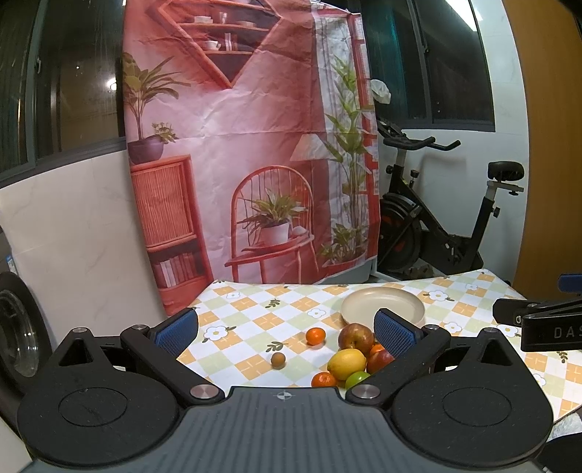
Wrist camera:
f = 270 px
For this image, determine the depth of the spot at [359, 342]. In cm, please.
I'd estimate 45.9 centimeters.

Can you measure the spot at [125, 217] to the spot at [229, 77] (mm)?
Looks like 740 millimeters.

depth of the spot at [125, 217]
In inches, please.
Estimated at 41.5 inches.

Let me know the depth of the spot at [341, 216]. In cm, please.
It's 141.1 centimeters away.

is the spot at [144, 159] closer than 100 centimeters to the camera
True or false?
true

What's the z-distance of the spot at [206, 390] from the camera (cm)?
It's 6.1 centimeters away.

